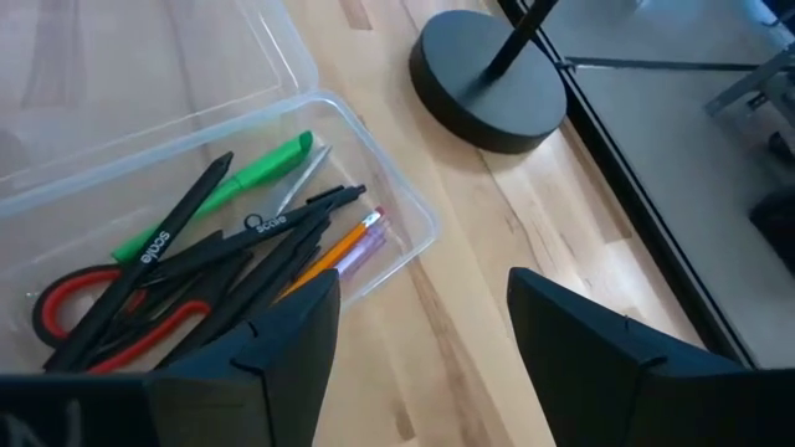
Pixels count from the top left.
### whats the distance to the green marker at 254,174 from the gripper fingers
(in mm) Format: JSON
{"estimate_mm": 176}

